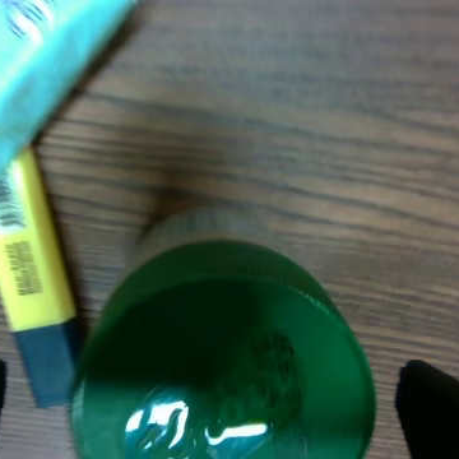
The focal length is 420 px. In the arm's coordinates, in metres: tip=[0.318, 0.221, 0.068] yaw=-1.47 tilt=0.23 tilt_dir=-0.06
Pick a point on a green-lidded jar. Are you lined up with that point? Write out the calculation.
Green-lidded jar: pixel (225, 374)
Spot straight below the gripper: (202, 379)
Error right in the image ≈ 0.004 m
Error up in the image ≈ 0.012 m
Image right, in the arm's axes = (cos(yaw), sin(yaw)) = (cos(-1.47), sin(-1.47)) = (0.101, -0.995)
Image up, in the arm's axes = (-sin(yaw), cos(yaw)) = (0.995, 0.101)
Move = error right * image right + error up * image up = 0.004 * (0.101, -0.995) + 0.012 * (0.995, 0.101) = (0.012, -0.003) m
Target = tip + move = (0.318, 0.221) + (0.012, -0.003) = (0.330, 0.218) m
Distance to move = sqrt(0.012^2 + (-0.003)^2) = 0.012 m
Lined up (within 0.02 m)? 0.012 < 0.02, so yes
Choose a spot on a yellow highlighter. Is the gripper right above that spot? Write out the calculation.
Yellow highlighter: pixel (15, 223)
Spot straight below the gripper: (202, 379)
Error right in the image ≈ -0.065 m
Error up in the image ≈ 0.025 m
Image right, in the arm's axes = (cos(yaw), sin(yaw)) = (cos(-1.47), sin(-1.47)) = (0.101, -0.995)
Image up, in the arm's axes = (-sin(yaw), cos(yaw)) = (0.995, 0.101)
Move = error right * image right + error up * image up = -0.065 * (0.101, -0.995) + 0.025 * (0.995, 0.101) = (0.018, 0.067) m
Target = tip + move = (0.318, 0.221) + (0.018, 0.067) = (0.336, 0.288) m
Distance to move = sqrt(0.018^2 + 0.067^2) = 0.069 m
Lined up (within 0.02 m)? 0.069 >= 0.02, so no
